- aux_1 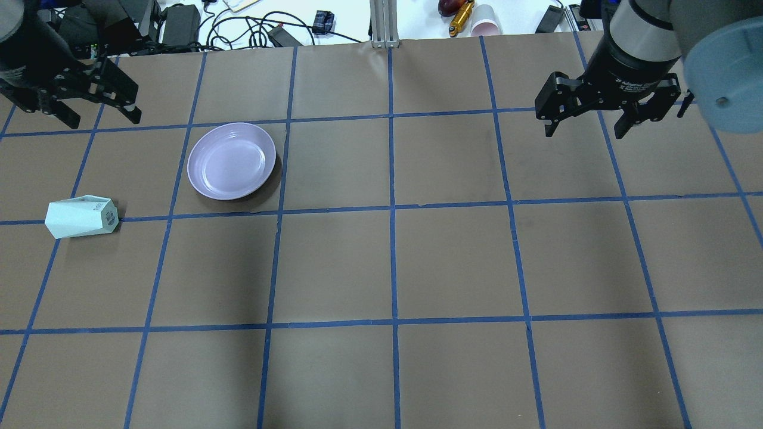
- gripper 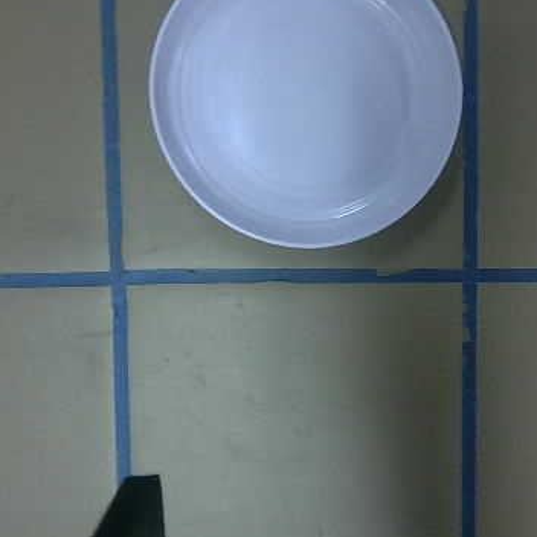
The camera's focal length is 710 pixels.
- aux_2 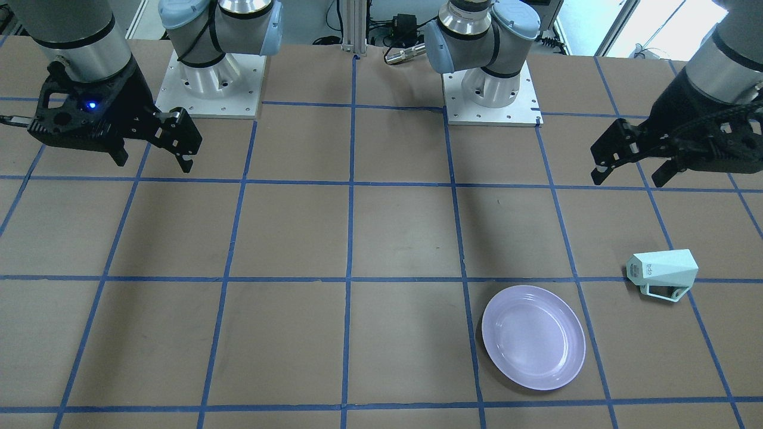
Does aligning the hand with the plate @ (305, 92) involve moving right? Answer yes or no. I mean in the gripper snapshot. No
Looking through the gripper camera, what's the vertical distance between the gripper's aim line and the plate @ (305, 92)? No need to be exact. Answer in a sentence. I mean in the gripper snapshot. Nudge it 12 cm up.
